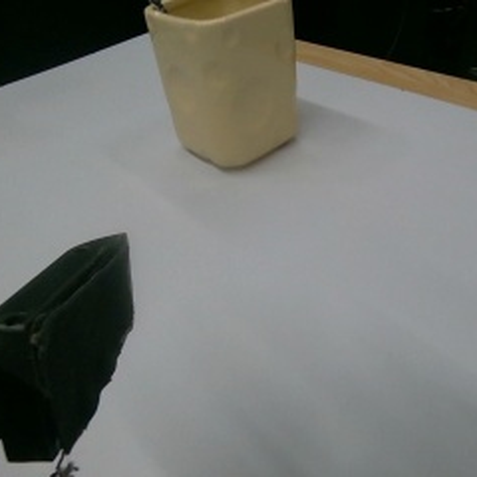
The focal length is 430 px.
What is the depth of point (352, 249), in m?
0.26
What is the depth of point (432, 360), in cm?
20.2
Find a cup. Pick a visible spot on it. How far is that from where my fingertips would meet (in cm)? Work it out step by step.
Where the fingertips would meet: at (299, 263), depth ≈ 11.2 cm
Cup: at (223, 40), depth ≈ 26.6 cm
Ahead = object depth − fingertip depth = 26.6 − 11.2 = 15.4 cm
Right of the fingertips ≈ -3.5 cm
Down from the fingertips ≈ -12.9 cm
Distance = √(ahead² + right² + down²) = √(15.4² + (-3.5)² + (-12.9)²) = 20.4 cm
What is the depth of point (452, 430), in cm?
17.9
